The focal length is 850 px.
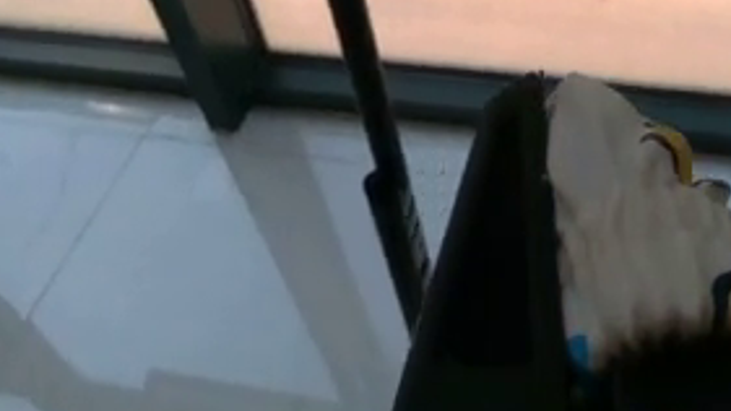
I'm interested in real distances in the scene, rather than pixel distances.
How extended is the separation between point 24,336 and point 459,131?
658 millimetres

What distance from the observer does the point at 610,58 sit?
1.28m

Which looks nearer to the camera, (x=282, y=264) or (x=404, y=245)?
(x=404, y=245)

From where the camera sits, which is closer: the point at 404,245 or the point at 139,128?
the point at 404,245

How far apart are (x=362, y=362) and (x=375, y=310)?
2.82 inches

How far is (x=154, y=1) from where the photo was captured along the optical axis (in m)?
1.16

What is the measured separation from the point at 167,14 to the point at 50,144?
0.36 metres

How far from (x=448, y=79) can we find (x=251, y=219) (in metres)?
0.36

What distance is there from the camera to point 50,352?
3.932 ft

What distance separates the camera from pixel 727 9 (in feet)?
3.77

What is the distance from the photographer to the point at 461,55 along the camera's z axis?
1354mm

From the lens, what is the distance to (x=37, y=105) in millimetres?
1456

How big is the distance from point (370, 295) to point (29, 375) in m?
0.45

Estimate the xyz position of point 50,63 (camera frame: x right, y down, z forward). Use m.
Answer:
(-0.515, -0.239, 1.465)

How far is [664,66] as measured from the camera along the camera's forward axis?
4.115 feet

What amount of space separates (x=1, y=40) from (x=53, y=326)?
577 mm

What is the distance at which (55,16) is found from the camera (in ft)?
4.90

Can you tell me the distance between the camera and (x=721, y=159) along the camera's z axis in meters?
1.17

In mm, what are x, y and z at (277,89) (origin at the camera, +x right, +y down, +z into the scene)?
(-135, -183, 1343)

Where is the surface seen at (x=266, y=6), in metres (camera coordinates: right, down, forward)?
(-0.154, -0.318, 1.355)
